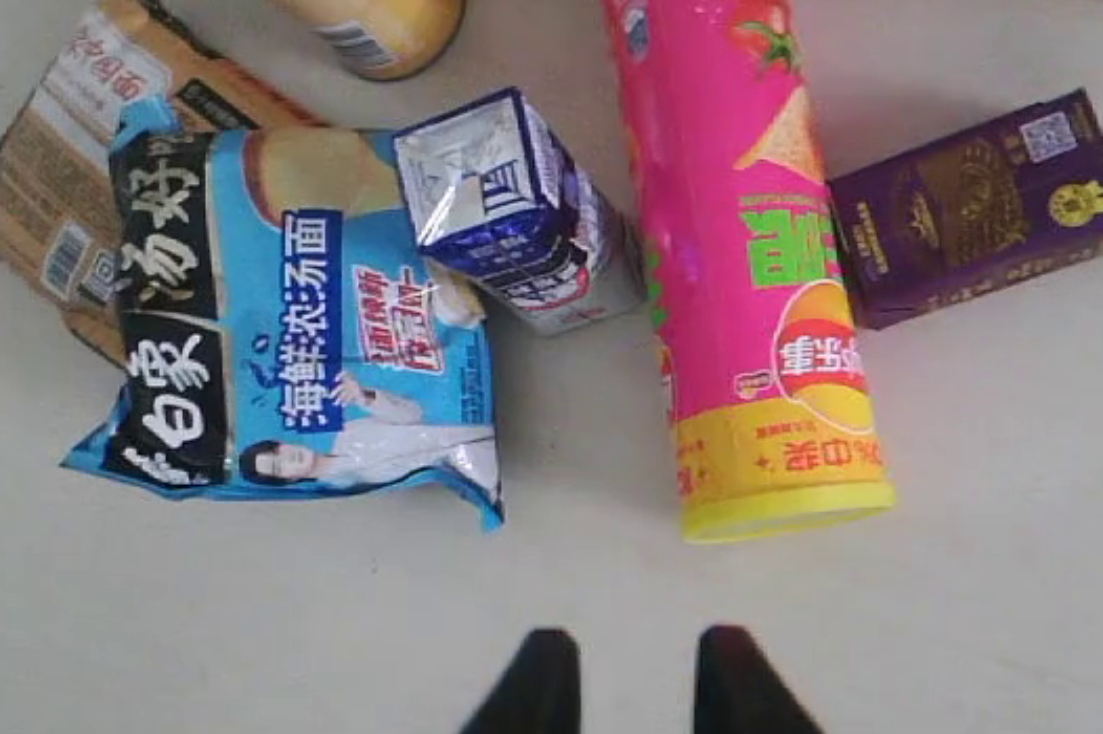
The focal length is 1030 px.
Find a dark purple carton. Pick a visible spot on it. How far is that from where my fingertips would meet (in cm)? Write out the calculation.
Where the fingertips would meet: at (634, 699), depth: about 12.0 cm
Dark purple carton: at (1013, 198), depth: about 33.5 cm
Ahead = object depth - fingertip depth = 33.5 - 12.0 = 21.5 cm
Right of the fingertips: about 12.1 cm
Down from the fingertips: about -10.5 cm
Distance = sqrt(ahead^2 + right^2 + down^2) = sqrt(21.5^2 + 12.1^2 + (-10.5)^2) = 26.8 cm
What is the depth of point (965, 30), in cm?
38.5
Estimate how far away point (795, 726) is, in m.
0.094
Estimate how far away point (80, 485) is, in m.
0.472
